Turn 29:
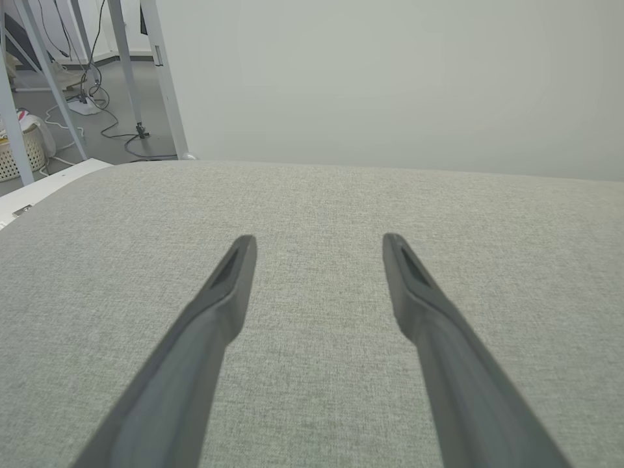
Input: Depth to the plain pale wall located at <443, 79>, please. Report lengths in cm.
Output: 48.6 cm
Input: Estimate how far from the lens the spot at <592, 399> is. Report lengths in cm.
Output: 15.8 cm
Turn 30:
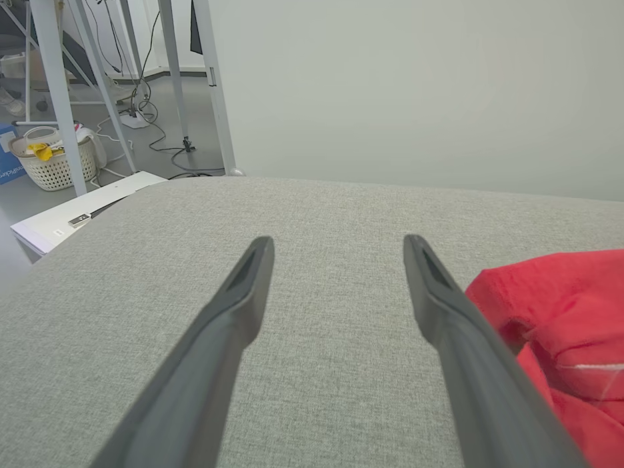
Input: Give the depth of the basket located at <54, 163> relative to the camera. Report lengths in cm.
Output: 103.6 cm
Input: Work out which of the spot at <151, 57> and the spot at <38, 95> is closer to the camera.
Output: the spot at <38, 95>
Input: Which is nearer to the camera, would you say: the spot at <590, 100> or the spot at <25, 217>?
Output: the spot at <590, 100>
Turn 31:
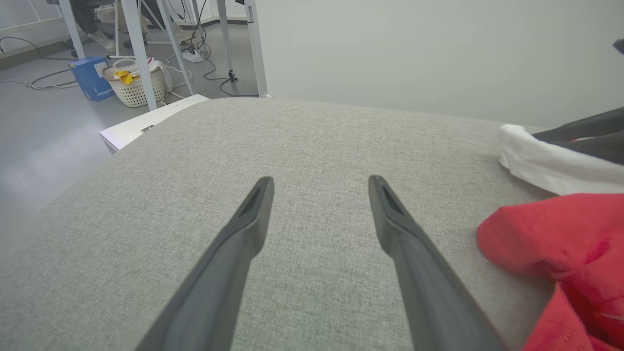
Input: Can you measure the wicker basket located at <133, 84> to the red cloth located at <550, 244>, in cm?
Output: 129.4 cm
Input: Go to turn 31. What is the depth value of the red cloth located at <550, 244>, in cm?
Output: 11.2 cm
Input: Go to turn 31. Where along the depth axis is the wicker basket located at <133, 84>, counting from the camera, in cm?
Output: 98.4 cm
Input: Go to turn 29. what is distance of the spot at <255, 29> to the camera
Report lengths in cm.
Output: 47.7 cm
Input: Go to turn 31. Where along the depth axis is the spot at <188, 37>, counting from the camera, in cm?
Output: 188.7 cm
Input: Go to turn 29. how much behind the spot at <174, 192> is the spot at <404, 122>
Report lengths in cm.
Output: 22.2 cm
